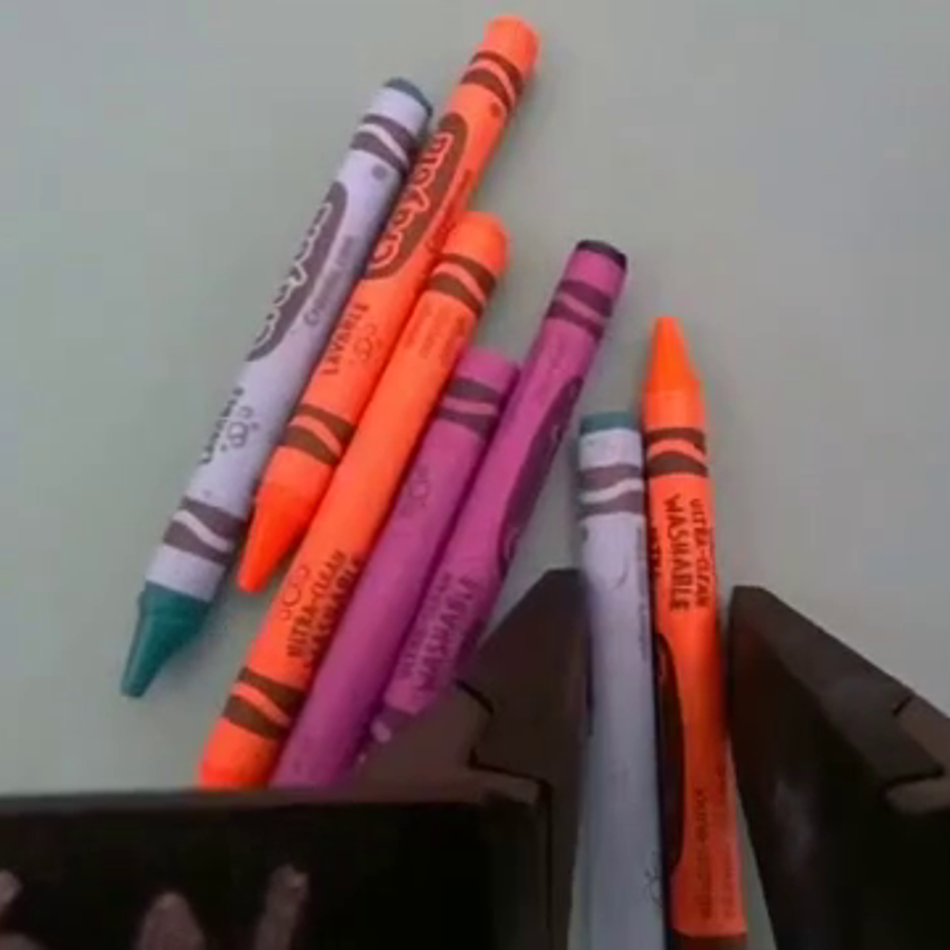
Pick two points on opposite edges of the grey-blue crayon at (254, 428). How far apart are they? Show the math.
Physical size ≈ 9.0 cm
Edges: (130, 692), (415, 88)
Apparent size = √((415 − 130)² + (692 − 88)²) = 668 px
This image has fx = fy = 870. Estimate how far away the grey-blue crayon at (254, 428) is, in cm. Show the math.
Distance = focal length × physical size / apparent size = 870 × 9.0 / 668 = 11.7 cm
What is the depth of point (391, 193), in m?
0.122
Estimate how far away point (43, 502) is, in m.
0.111
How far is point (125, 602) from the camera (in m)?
0.109
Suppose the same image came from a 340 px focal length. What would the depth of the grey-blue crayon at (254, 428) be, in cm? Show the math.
Distance = focal length × physical size / apparent size = 340 × 9.0 / 668 = 4.6 cm
